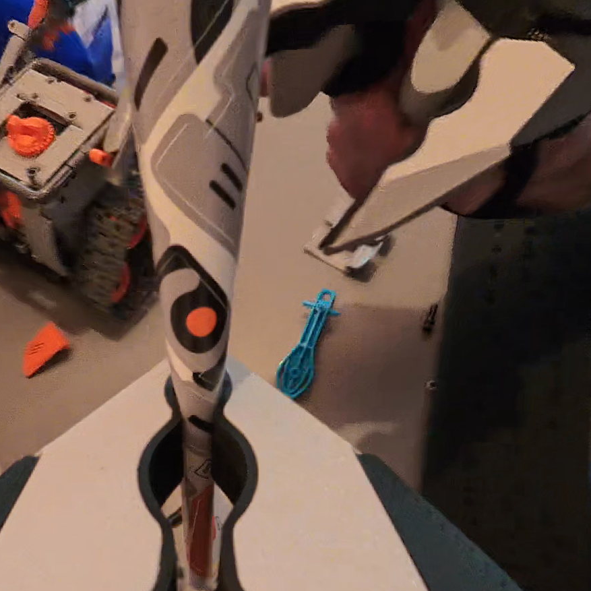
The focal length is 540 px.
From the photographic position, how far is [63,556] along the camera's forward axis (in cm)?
6.6

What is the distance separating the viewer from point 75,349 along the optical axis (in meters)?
0.394

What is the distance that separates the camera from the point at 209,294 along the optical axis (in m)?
0.088

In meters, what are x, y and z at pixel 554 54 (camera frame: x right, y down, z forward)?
(0.079, -0.073, 0.213)

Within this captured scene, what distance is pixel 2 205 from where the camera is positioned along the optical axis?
36.7cm

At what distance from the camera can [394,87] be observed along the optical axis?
0.259 metres

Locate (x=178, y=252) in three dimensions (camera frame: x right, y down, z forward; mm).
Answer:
(-18, -6, 84)

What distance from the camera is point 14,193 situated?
32.7 cm

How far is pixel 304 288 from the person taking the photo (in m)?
0.441

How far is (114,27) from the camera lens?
50.0 cm

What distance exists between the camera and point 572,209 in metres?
0.336
